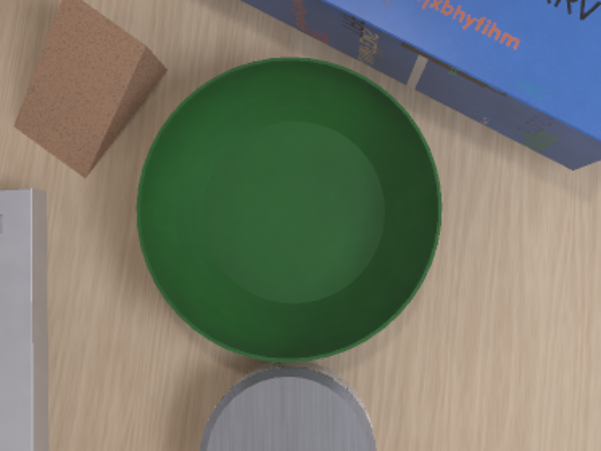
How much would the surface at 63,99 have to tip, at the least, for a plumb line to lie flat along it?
58 deg.
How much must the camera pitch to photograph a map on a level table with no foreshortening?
4 deg.
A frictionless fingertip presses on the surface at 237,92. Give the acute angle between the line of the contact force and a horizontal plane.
29 deg.
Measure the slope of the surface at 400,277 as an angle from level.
59 deg.
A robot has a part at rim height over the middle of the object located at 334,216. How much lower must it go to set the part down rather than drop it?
39 mm.
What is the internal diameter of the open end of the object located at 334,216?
143 mm.
